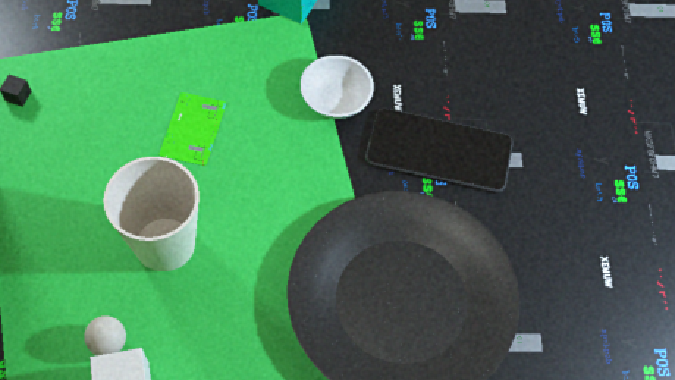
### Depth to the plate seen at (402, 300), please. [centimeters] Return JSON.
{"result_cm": 92.1}

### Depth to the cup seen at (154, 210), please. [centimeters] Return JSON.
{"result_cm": 93.6}

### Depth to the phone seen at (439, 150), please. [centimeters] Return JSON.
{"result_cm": 100.4}

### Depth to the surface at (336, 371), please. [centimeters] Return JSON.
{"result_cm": 86.6}

